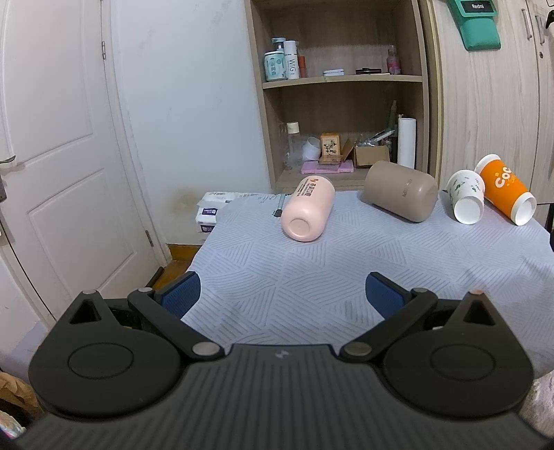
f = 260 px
Q: If something struck the white floral paper cup at (466, 196) on its left as seen in the photo, would the white floral paper cup at (466, 196) move toward the edge or the middle of the frame?
A: the edge
Q: Which has fewer pixel columns between it and the image's left edge: the brown cup at (400, 190) or the pink cup at (308, 212)?
A: the pink cup
Q: After releasing the pink cup at (308, 212), which way in the camera image should the wrist move to get to the white floral paper cup at (466, 196), left or right?
A: right
